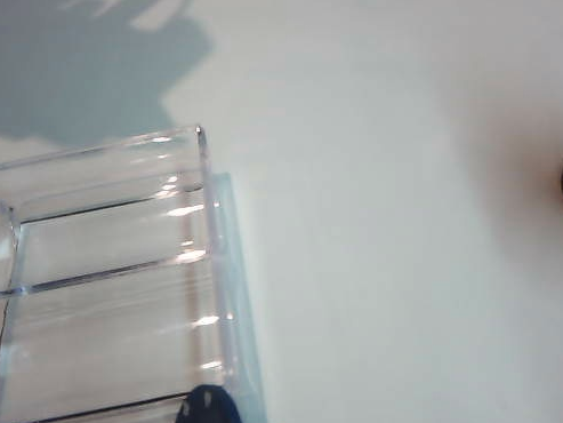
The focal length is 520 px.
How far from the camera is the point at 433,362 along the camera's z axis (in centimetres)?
13.7

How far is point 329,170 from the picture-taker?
7.13 inches

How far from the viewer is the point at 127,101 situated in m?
0.216

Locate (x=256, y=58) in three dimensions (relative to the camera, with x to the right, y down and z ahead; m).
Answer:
(-0.011, -0.065, 0.223)

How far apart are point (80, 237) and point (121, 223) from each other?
1.4 cm

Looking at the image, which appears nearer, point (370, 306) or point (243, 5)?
point (370, 306)

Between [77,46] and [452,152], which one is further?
[77,46]

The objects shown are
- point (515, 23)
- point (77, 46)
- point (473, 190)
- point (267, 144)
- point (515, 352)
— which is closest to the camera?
point (515, 352)

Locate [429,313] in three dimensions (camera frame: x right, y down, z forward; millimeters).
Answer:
(41, 28, 145)

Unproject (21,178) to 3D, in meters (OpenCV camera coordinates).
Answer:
(-0.098, -0.012, 0.193)

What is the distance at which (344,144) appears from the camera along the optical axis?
7.40 inches

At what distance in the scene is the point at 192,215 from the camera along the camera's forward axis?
174 mm

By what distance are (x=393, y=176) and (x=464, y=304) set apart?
5.0cm

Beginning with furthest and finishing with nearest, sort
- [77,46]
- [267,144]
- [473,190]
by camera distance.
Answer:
1. [77,46]
2. [267,144]
3. [473,190]

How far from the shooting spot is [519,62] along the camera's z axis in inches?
8.03

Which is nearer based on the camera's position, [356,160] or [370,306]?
[370,306]

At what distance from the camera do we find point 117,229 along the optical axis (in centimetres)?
17.4

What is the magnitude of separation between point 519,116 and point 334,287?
93 mm

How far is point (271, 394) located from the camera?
0.135 metres

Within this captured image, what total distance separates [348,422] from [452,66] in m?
0.142

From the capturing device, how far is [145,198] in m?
0.181

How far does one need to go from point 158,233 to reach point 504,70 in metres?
0.141

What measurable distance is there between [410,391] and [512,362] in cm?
2.7
